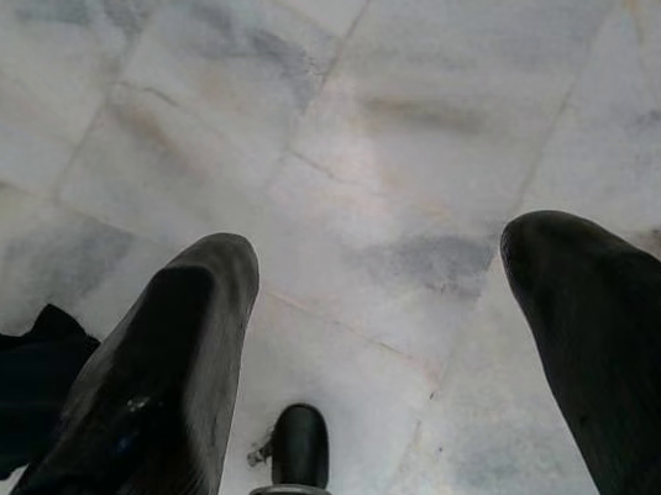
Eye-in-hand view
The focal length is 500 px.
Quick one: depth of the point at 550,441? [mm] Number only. 652
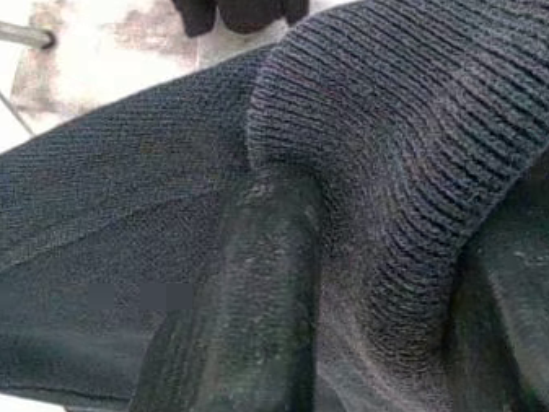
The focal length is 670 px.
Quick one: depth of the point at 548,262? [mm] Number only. 63
